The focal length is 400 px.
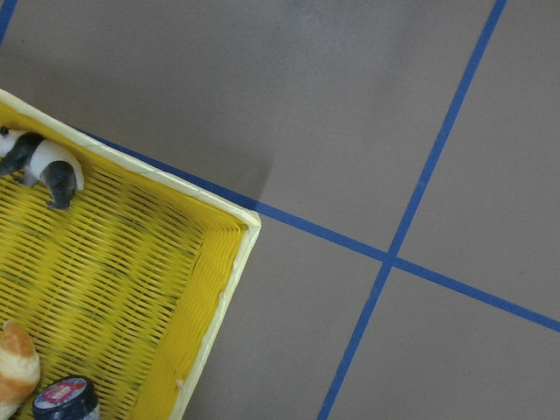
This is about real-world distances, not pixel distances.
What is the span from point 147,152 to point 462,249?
0.32m

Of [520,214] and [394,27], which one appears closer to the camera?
[394,27]

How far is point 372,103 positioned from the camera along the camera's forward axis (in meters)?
0.38

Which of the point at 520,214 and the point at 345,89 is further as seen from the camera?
the point at 520,214

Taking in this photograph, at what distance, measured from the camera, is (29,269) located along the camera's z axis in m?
0.36

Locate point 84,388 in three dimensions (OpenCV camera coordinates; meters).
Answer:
(-0.166, 0.153, 0.340)

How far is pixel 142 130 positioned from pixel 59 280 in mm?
153

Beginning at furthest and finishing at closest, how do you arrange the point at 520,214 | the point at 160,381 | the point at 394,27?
the point at 520,214
the point at 394,27
the point at 160,381

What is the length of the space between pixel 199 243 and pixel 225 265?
5.8 centimetres

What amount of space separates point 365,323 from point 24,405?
317mm

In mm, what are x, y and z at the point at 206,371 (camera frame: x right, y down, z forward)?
(-71, 156, 387)

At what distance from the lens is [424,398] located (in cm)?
41.2

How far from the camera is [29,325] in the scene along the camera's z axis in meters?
0.36

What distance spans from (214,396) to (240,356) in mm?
46

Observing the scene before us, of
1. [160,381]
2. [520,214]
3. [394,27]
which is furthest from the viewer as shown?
[520,214]

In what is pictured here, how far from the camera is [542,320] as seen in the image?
16.46 inches

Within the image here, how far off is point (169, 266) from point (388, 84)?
0.870ft

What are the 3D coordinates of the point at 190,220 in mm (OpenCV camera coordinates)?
(-80, 10, 360)

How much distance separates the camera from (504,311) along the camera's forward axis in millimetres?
413

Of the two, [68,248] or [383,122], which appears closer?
[68,248]

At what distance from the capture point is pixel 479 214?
1.318ft

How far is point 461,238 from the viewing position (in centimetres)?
40.2

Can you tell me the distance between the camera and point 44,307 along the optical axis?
35.9 cm
